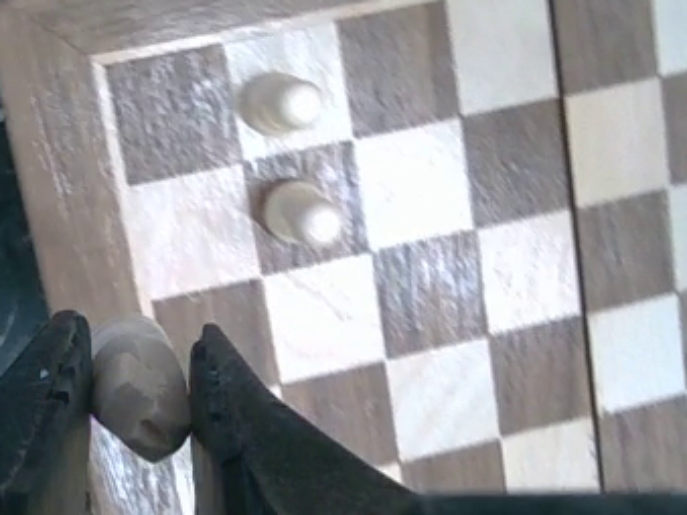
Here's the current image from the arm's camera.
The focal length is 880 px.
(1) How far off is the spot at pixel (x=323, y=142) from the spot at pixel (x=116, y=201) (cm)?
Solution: ~5.5 centimetres
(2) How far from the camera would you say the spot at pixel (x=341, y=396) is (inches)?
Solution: I'd estimate 9.7 inches.
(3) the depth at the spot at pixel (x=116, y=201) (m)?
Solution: Its depth is about 0.216 metres.
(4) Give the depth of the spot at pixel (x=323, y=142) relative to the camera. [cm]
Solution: Around 23.0 centimetres.
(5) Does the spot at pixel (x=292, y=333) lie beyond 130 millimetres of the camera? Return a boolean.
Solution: True
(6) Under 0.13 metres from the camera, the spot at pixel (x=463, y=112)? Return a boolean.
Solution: False
